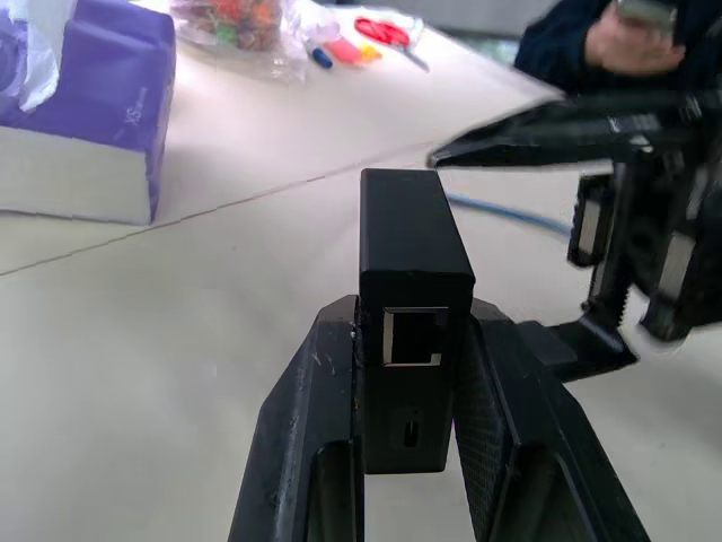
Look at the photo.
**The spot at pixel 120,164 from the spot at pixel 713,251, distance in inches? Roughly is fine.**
8 inches.

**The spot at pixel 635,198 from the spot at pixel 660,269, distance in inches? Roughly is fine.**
1 inch.

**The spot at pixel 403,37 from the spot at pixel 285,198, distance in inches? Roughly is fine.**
16 inches.

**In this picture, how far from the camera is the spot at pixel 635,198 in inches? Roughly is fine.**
5 inches.

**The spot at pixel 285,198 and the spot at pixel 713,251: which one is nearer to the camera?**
The spot at pixel 713,251.

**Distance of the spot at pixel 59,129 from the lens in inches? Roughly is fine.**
6 inches.

